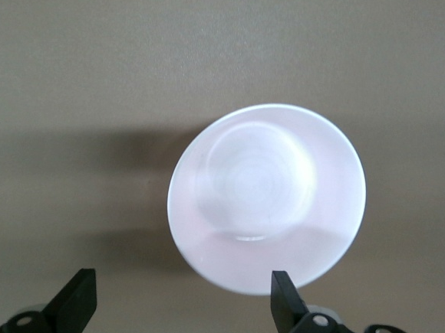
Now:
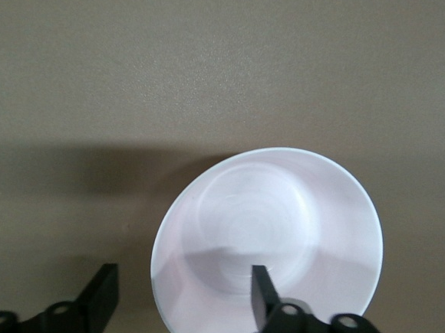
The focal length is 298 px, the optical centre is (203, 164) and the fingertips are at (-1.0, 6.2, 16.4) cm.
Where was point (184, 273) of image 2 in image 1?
[200, 222]
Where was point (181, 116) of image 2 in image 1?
[188, 85]
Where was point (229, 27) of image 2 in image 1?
[225, 2]
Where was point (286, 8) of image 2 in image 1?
out of view
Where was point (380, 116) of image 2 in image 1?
[370, 74]
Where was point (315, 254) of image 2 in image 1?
[312, 200]
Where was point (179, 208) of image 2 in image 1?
[190, 165]
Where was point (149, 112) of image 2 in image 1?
[160, 84]
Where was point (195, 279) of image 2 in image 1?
[209, 225]
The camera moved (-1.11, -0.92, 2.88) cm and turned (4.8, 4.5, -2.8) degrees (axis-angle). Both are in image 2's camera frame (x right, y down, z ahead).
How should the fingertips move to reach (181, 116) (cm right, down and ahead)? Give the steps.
Same point in image 1: (188, 85)
Lens distortion: small
Without the rotation = (188, 85) rotated by (-4.8, -4.5, 2.8) degrees = (168, 110)
Parallax in x = 168 − 181 = -13 px
Pixels from centre = 168 − 203 = -35 px
Depth = (focal length × move right − pixels from centre × move ahead) / parallax = (298 × (-1.11) − (-35) × 2.88) / (-13) = (-330.78 − (-100.8)) / (-13) = -229.98 / (-13) = 17.7 cm
Right of the camera = (x − centre x) × depth / focal length = (181 − 203) × 17.7 / 298 = -1.3 cm
Down from the camera = (y − centre y) × depth / focal length = (116 − 164) × 17.7 / 298 = -2.9 cm
Offset = (right, down, depth) − fingertips = (-1.3, -2.9, 17.7) − (-1.0, 6.2, 16.4) = (-0.3, -9.1, 1.3) cm
Would the fingertips close on that exact spot? no
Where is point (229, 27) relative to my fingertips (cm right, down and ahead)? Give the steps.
Same point in image 1: (225, 2)
Lens distortion: small
Without the rotation = (225, 2) rotated by (-4.8, -4.5, 2.8) degrees = (208, 34)
Parallax in x = 208 − 229 = -21 px
Pixels from centre = 208 − 203 = 5 px
Depth = (focal length × move right − pixels from centre × move ahead) / parallax = (298 × (-1.11) − 5 × 2.88) / (-21) = (-330.78 − 14.4) / (-21) = -345.18 / (-21) = 16.4 cm
Right of the camera = (x − centre x) × depth / focal length = (229 − 203) × 16.4 / 298 = 1.4 cm
Down from the camera = (y − centre y) × depth / focal length = (27 − 164) × 16.4 / 298 = -7.5 cm
Offset = (right, down, depth) − fingertips = (1.4, -7.5, 16.4) − (-1.0, 6.2, 16.4) = (2.4, -13.7, 0.0) cm
Would the fingertips close on that exact spot? no
